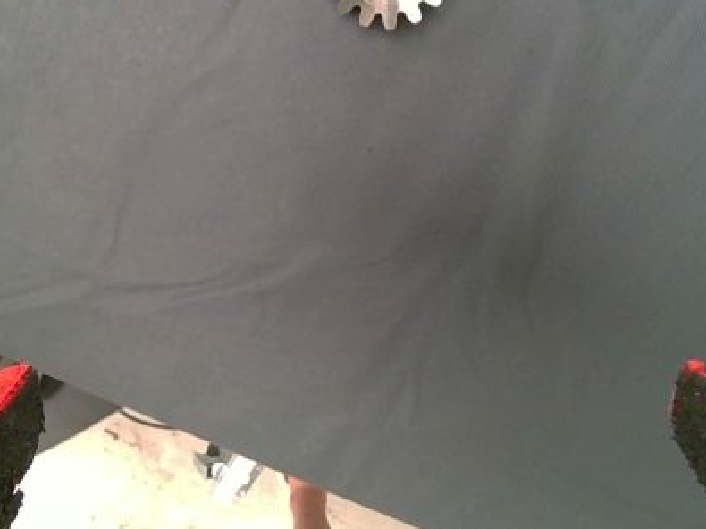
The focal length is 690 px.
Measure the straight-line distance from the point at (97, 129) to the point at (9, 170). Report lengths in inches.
1.9 in
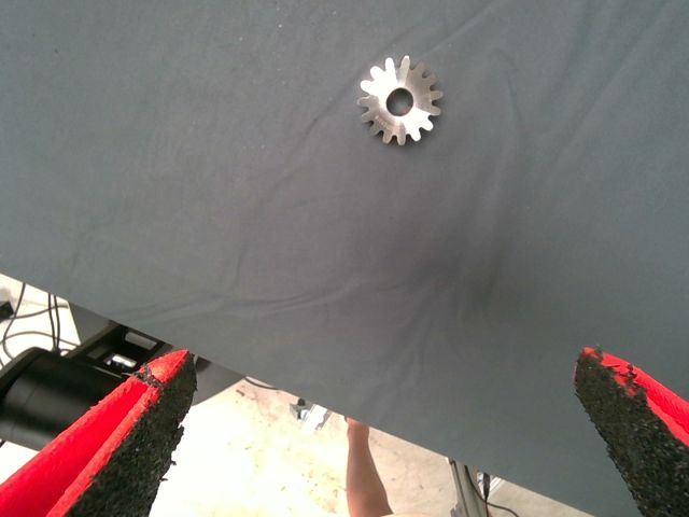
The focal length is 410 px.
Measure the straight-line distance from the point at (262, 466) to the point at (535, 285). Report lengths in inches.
66.0 in
